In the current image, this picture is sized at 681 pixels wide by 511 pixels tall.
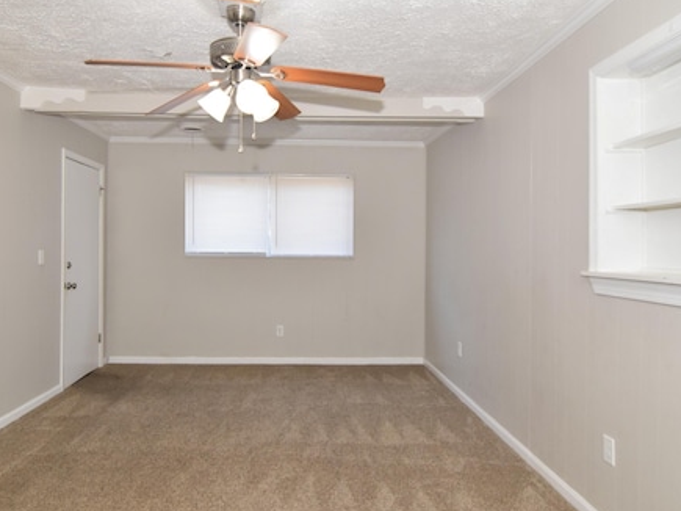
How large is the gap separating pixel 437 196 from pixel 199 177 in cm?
247

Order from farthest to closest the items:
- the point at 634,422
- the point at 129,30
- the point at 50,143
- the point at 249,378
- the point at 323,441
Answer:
the point at 249,378 > the point at 50,143 > the point at 323,441 > the point at 129,30 > the point at 634,422

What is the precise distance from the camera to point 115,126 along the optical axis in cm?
451

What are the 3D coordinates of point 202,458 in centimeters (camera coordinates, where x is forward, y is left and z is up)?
(288, 83, -121)

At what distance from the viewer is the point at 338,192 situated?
526 cm

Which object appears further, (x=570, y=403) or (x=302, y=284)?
(x=302, y=284)

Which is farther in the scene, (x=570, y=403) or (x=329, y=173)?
(x=329, y=173)

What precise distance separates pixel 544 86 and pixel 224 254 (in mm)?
3455

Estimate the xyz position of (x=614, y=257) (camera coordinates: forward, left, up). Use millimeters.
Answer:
(2214, -1189, -10)

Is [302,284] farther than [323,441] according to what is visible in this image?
Yes

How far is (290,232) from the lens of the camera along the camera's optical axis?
5.20m

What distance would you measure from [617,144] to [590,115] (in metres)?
0.20

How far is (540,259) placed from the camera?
281cm

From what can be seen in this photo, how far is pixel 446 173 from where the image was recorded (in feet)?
15.0

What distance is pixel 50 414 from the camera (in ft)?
11.4

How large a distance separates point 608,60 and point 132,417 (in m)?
3.60

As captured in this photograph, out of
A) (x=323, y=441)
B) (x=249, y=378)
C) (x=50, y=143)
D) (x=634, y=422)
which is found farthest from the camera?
(x=249, y=378)

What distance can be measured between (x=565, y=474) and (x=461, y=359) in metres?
1.63

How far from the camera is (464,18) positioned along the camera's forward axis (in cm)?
241

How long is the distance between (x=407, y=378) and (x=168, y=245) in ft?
9.18

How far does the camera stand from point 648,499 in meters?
1.99

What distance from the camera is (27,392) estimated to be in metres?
3.52

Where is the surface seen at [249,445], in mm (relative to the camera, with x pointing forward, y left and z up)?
(3078, 581, -1205)
